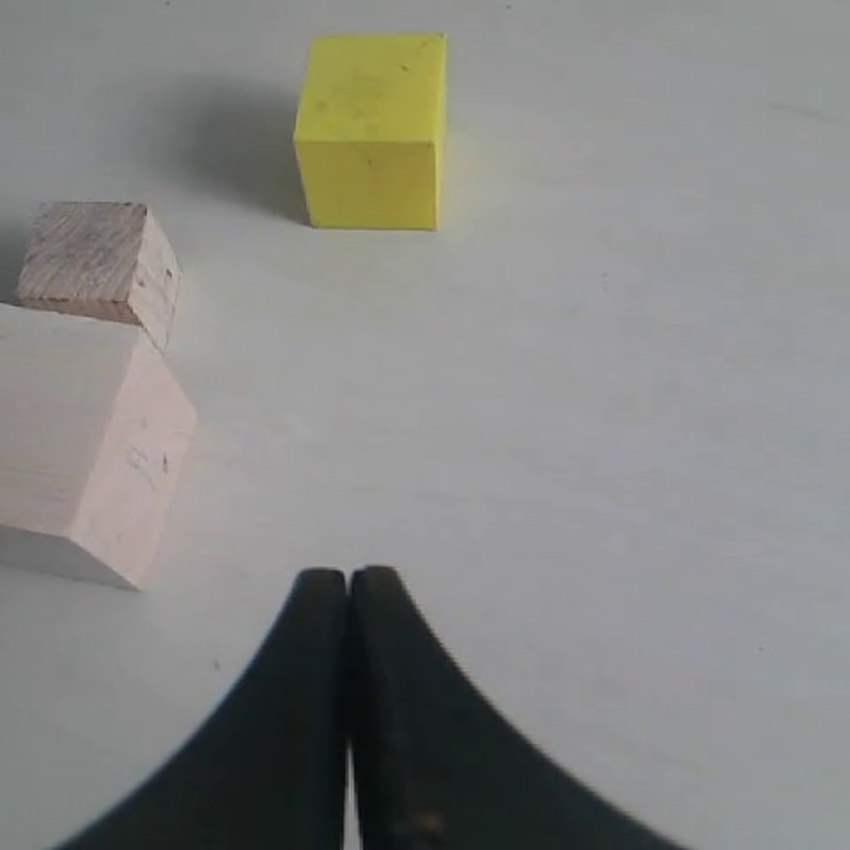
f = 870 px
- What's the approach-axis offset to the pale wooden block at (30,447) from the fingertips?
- 0.172 meters more.
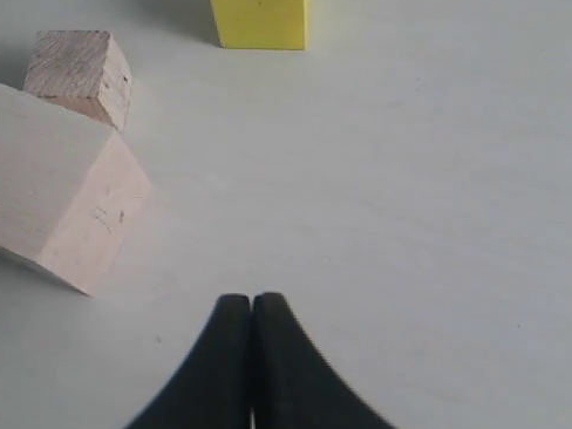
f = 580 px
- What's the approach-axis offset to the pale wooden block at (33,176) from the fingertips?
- 0.179 meters more.
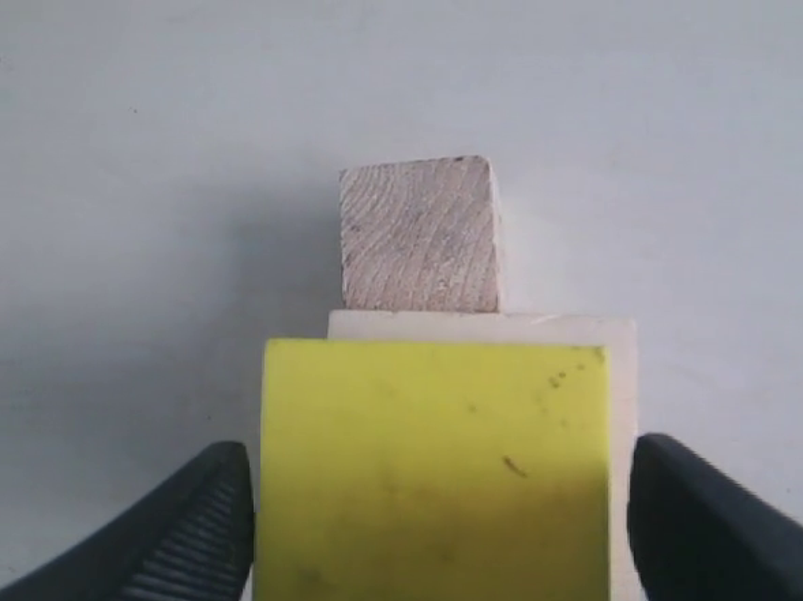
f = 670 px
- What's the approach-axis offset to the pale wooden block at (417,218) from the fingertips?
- 0.108 meters more.
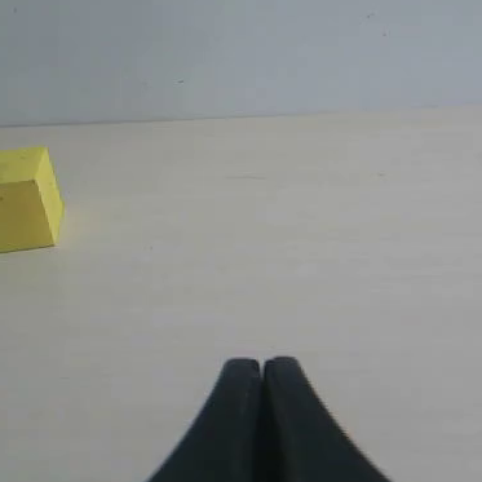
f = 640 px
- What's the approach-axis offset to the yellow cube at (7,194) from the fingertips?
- 0.354 meters more.
